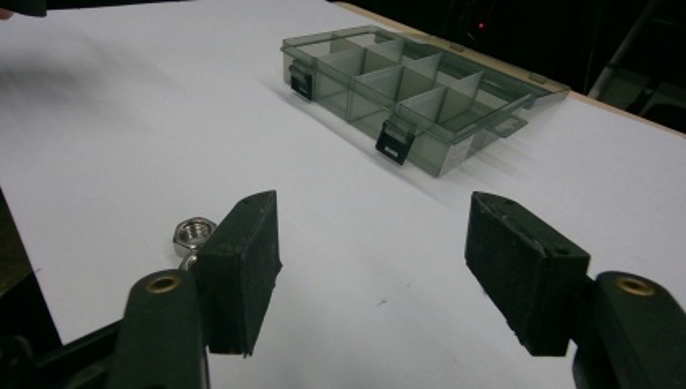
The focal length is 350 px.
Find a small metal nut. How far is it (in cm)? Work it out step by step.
Pixel: (193, 230)
Edge pixels: (175, 249), (205, 219)
Span in the image = sqrt((205 - 175)^2 + (249 - 219)^2) = 42 px
True span ≈ 2.1 cm
Distance = focal length * true span / span in the image = 350 * 2.1 / 42 = 17.5 cm
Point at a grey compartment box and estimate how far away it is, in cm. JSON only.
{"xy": [429, 101], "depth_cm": 28.6}
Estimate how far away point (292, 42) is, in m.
0.337
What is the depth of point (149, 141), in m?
0.258
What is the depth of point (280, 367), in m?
0.149
